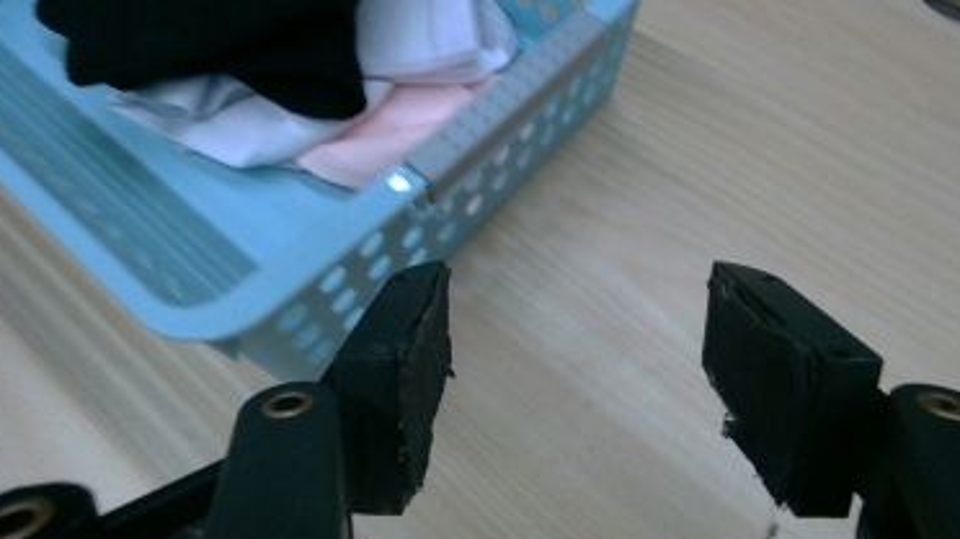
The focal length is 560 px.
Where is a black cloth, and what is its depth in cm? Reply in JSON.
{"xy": [158, 16], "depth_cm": 22.8}
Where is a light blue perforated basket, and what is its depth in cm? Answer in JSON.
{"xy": [215, 264], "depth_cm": 21.6}
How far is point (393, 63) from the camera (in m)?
0.24
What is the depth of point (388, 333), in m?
0.08
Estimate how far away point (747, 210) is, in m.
0.24
